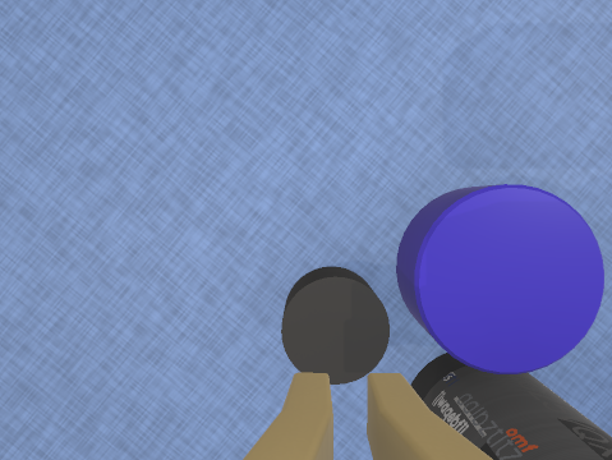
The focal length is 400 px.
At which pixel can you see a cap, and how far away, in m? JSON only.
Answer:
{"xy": [335, 325], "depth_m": 0.140}

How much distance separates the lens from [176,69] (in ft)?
0.507

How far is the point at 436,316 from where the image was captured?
0.133 meters

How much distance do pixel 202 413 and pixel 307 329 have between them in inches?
2.50

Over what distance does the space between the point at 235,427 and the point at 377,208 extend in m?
0.106

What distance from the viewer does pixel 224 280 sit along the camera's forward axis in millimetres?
161

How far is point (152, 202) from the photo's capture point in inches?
6.24

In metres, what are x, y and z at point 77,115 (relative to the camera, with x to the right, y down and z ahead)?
(-0.091, -0.045, 0.156)

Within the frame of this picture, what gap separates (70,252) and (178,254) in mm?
43

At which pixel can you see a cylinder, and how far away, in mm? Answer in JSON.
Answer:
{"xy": [501, 276], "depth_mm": 132}

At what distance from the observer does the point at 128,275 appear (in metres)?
0.161

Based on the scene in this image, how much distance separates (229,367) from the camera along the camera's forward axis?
0.164 metres

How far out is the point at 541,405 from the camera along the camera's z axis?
0.387ft

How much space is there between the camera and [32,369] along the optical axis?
0.164 metres

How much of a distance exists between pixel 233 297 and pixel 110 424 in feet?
0.236

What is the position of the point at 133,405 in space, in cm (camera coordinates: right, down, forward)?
(-7.0, 7.1, 16.5)
